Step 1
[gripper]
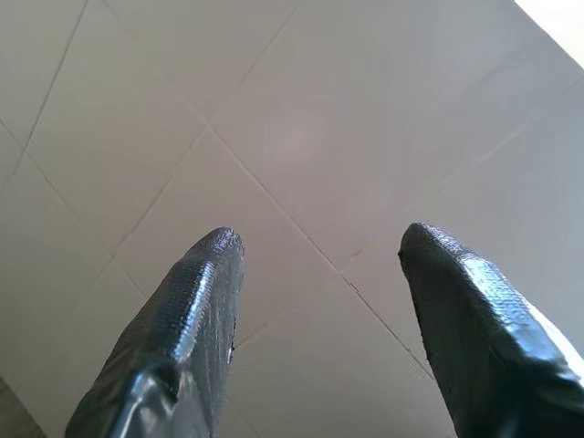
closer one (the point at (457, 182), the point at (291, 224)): The point at (457, 182)
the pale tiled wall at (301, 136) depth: 34.6 centimetres
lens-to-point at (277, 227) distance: 38.1 centimetres
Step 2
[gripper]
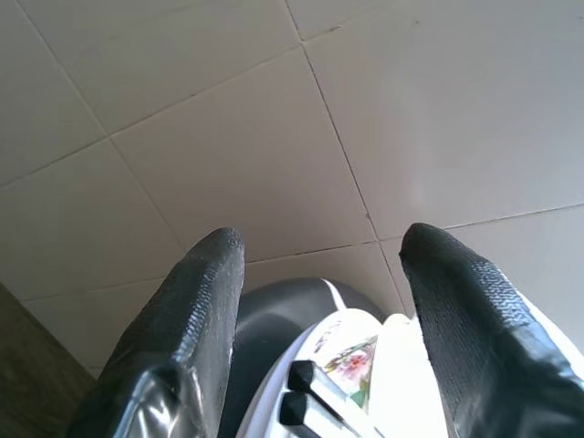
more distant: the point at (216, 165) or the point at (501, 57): The point at (216, 165)
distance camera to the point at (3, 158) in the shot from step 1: 52.1 centimetres
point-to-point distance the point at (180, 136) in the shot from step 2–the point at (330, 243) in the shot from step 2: 20.0 centimetres
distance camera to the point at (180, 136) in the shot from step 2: 39.3 centimetres
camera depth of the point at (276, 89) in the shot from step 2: 33.2 centimetres
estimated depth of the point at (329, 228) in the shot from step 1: 35.9 centimetres
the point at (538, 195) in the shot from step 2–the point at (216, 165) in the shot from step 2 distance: 30.8 centimetres
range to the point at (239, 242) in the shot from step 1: 9.8 centimetres
